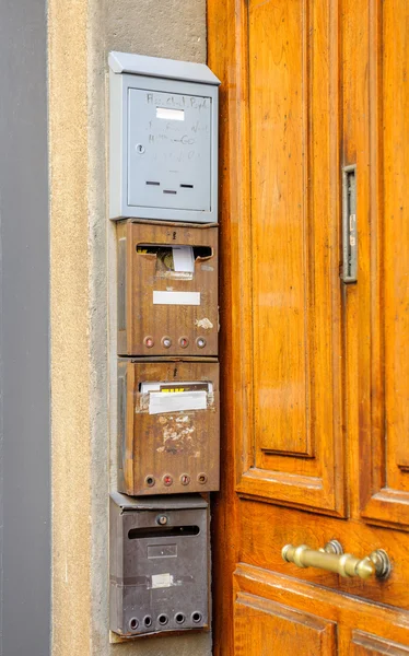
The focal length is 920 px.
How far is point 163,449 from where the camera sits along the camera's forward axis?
2229 millimetres

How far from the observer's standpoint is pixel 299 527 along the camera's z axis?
6.80ft

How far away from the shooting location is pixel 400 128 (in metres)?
1.80

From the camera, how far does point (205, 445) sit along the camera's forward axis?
2.27m

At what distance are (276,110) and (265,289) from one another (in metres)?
0.42

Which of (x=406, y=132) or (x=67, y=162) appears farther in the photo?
(x=67, y=162)

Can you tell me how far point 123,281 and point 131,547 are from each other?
64 cm

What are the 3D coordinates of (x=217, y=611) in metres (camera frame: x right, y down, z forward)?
(0.03, 0.72, 2.35)

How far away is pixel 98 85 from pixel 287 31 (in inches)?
18.9

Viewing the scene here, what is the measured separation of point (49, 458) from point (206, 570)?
589mm

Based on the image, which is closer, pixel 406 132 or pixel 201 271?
pixel 406 132

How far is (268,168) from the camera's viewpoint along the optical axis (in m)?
2.17

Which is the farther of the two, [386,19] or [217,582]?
[217,582]

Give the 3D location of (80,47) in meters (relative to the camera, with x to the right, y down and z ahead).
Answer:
(-0.31, -0.71, 2.32)

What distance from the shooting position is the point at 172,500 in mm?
2260

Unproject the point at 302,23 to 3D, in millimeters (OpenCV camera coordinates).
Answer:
(219, -682, 2062)

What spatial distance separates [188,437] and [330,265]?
58 centimetres

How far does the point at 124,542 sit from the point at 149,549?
0.23ft

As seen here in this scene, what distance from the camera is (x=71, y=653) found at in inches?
94.5

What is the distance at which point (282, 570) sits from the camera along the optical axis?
213 cm

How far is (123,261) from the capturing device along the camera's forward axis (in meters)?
2.23
